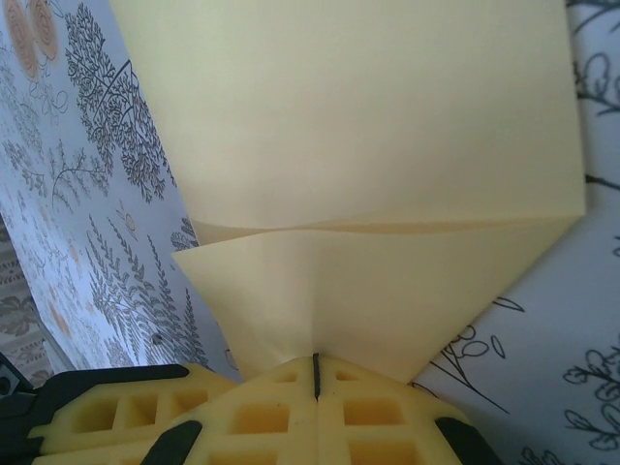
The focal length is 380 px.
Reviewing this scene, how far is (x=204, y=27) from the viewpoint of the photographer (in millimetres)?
82

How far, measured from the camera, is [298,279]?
3.40 inches

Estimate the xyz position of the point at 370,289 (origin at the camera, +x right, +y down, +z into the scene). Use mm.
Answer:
(11, 11, 73)

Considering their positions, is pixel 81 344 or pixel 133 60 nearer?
pixel 133 60

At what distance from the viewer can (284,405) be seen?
2.72 inches

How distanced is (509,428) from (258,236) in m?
0.064

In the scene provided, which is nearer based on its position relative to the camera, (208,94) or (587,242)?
(587,242)

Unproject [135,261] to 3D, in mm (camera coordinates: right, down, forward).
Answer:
(-79, 13, 168)

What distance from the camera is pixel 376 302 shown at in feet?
0.239

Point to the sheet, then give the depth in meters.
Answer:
(358, 281), 0.074 meters

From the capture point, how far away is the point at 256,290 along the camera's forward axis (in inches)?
3.96

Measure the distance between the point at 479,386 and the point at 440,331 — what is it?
0.036 ft

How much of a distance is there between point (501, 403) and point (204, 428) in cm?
4.9

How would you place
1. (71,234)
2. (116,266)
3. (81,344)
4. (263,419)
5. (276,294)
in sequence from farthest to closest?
(81,344) → (71,234) → (116,266) → (276,294) → (263,419)

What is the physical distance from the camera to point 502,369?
6.0 cm

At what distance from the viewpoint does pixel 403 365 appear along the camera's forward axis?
0.074 meters

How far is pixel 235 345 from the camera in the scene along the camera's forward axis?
0.390 feet

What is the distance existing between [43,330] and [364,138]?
68.8cm
